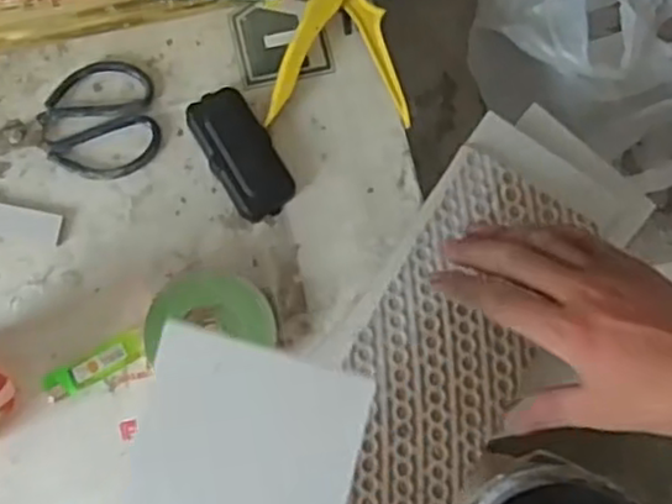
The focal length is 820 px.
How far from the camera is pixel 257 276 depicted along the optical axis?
662mm

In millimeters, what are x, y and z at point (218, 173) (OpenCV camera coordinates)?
(-97, -65, 660)

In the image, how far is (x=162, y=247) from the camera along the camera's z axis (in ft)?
2.15

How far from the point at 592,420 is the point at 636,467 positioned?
1.17 meters

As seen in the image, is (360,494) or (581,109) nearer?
(360,494)

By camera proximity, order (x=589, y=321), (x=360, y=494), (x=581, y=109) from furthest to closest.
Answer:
(x=581, y=109) > (x=360, y=494) > (x=589, y=321)

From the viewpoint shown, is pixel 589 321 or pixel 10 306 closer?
pixel 589 321

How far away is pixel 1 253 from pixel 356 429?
331mm

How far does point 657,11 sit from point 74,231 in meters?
0.57

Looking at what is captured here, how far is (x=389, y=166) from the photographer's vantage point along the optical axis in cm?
68.1

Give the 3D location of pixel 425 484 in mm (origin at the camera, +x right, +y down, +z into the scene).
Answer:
(61, 167, 642)

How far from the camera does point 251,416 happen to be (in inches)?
19.20

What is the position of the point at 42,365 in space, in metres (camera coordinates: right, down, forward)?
(-0.232, 0.088, 0.641)

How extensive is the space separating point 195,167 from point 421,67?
0.30 m

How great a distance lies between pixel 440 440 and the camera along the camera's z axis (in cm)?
64.6

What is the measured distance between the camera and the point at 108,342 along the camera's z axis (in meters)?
0.64

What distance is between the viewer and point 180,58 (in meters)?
0.67

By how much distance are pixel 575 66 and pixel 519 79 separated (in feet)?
0.24

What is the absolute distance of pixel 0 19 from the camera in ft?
2.03

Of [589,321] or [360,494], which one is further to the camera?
[360,494]

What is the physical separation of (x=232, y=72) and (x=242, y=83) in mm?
13

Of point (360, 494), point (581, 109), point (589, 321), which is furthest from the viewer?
point (581, 109)

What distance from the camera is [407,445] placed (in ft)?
2.11
